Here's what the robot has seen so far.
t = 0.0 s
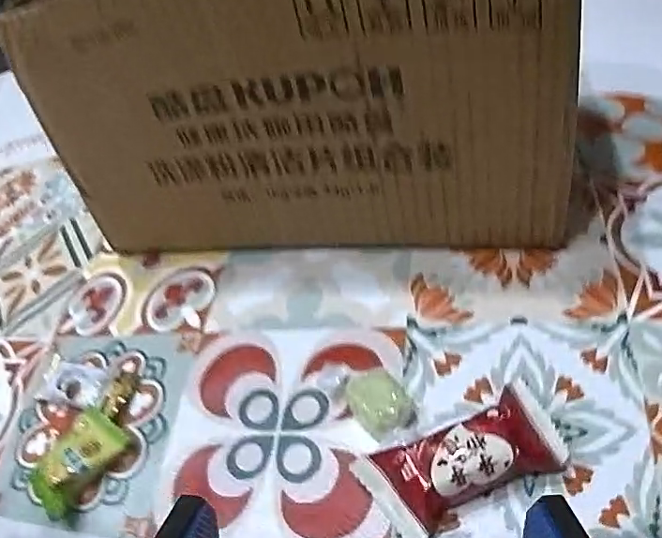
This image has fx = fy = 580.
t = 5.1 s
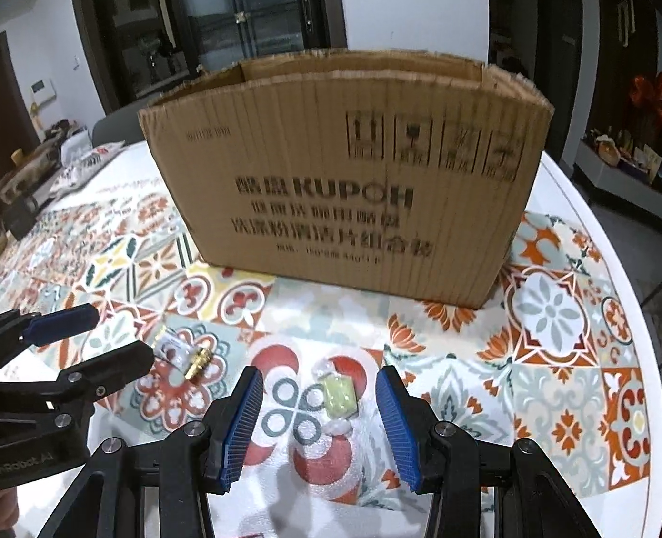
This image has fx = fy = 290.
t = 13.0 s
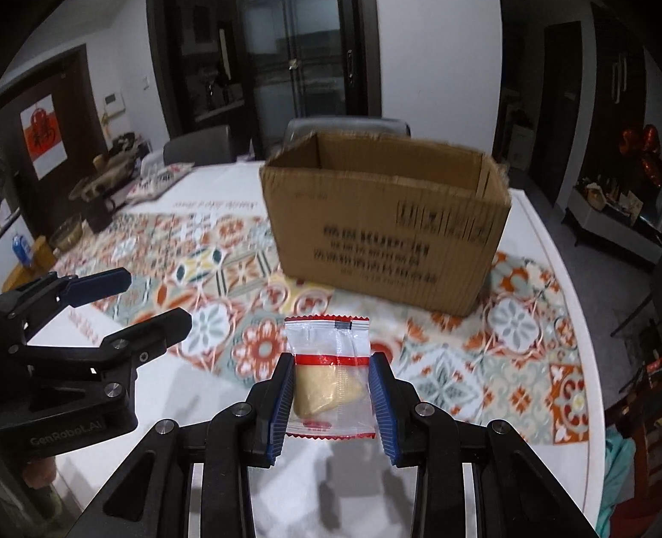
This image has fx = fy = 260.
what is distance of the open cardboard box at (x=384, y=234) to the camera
23 cm or so.
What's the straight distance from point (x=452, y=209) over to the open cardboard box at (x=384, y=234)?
About 7 cm.
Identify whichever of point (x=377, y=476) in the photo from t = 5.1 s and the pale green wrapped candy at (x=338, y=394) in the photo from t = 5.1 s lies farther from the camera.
Probably the pale green wrapped candy at (x=338, y=394) in the photo from t = 5.1 s.
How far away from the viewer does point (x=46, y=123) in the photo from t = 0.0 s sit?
The camera is 24 cm from point (x=46, y=123) in the photo from t = 0.0 s.
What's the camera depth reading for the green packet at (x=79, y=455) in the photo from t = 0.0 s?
21 cm, roughly.
